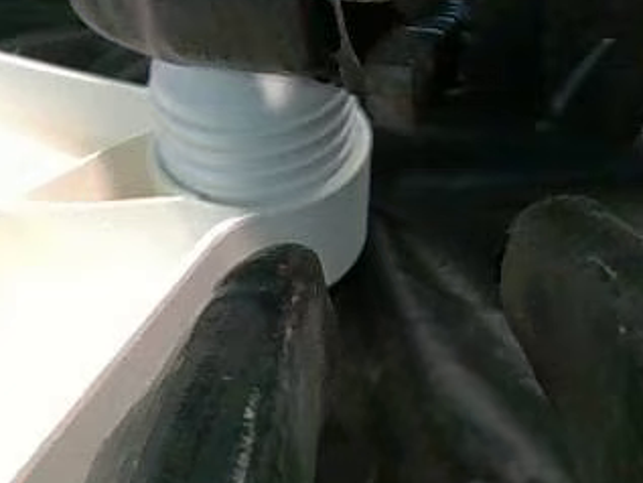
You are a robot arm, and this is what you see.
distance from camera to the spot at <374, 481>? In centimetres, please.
15.8 cm.
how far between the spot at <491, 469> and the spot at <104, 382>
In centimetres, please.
7.3 cm.
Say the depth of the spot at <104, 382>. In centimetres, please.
14.0 cm.
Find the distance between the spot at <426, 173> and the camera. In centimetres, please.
21.1 cm.
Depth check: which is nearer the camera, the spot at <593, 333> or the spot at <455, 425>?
The spot at <593, 333>.
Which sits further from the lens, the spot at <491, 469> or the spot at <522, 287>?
The spot at <491, 469>.
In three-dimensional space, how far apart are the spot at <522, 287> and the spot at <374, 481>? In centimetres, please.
6.9 cm.
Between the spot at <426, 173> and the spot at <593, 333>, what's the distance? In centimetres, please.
13.6 cm.
